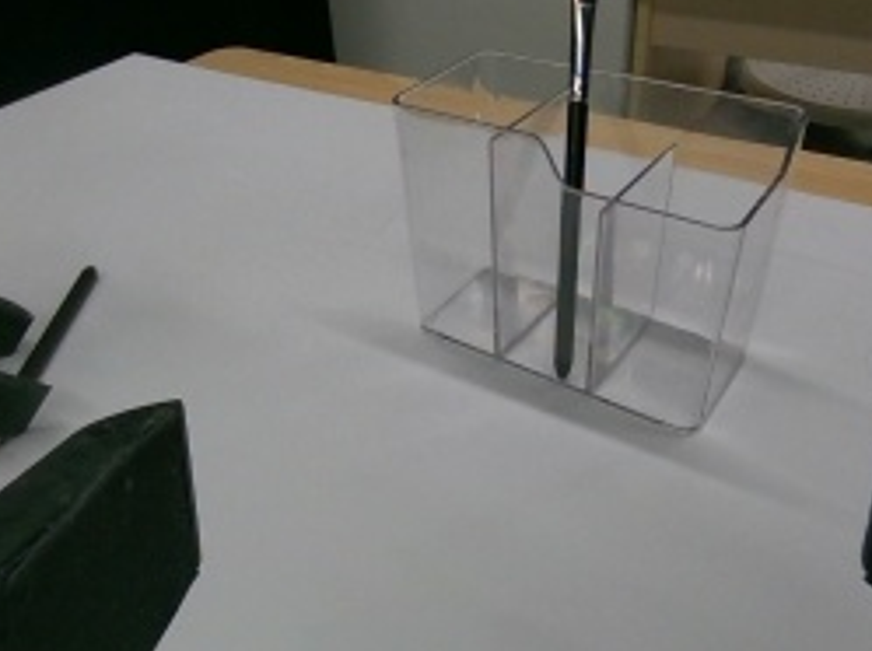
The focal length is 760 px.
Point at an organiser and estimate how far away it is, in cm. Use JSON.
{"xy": [691, 148], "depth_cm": 27.0}
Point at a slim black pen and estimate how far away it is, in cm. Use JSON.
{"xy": [569, 271], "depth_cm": 26.1}
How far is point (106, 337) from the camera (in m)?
0.341
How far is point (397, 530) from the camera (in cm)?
25.2
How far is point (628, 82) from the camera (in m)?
0.274
